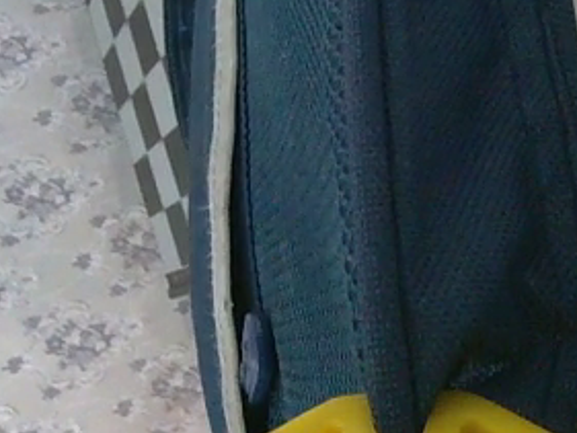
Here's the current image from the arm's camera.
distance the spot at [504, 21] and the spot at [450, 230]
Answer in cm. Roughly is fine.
About 3 centimetres, straight-line.
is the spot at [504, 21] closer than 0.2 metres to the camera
yes
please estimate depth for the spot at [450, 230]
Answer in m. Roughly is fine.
Roughly 0.09 metres.
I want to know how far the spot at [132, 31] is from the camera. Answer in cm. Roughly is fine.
It's about 51 centimetres away.
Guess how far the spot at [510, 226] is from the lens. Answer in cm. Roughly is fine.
Close to 9 centimetres.
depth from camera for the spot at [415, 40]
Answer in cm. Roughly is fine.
9 centimetres.
